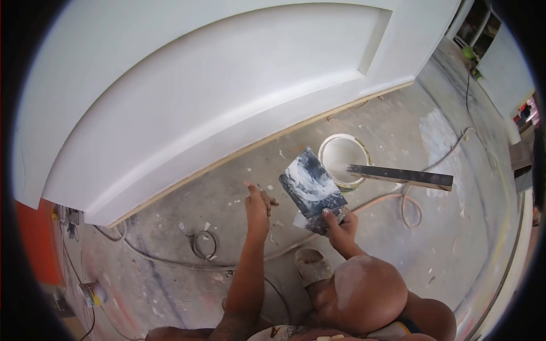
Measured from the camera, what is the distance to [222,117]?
0.465 m

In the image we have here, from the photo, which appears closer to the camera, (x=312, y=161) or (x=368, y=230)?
(x=312, y=161)

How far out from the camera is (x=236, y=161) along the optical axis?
0.687 meters

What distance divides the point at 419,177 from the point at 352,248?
0.231m

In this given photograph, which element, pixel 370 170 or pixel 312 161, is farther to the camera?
pixel 370 170

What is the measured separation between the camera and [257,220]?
1.308 feet

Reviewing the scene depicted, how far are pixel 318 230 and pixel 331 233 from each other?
0.041 meters

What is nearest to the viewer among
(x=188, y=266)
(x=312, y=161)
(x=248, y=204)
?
(x=312, y=161)

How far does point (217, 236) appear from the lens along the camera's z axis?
59.5 centimetres

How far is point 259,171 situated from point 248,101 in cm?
29.1

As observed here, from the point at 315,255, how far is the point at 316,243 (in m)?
0.043

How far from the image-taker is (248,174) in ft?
2.215

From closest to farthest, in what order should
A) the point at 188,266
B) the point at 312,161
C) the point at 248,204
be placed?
the point at 312,161, the point at 248,204, the point at 188,266

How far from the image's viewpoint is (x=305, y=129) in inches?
29.32

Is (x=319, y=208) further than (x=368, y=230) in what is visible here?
No

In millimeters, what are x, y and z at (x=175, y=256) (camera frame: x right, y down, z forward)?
(-428, 362, 557)

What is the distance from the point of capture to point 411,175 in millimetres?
331

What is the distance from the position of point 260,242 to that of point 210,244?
0.976 feet

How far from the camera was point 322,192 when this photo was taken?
14.65 inches

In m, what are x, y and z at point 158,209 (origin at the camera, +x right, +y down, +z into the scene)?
(-0.531, 0.183, 0.613)

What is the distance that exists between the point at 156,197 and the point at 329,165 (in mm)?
662

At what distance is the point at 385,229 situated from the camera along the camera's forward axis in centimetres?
59.0

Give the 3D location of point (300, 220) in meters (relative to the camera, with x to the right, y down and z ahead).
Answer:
(0.047, 0.122, 0.397)
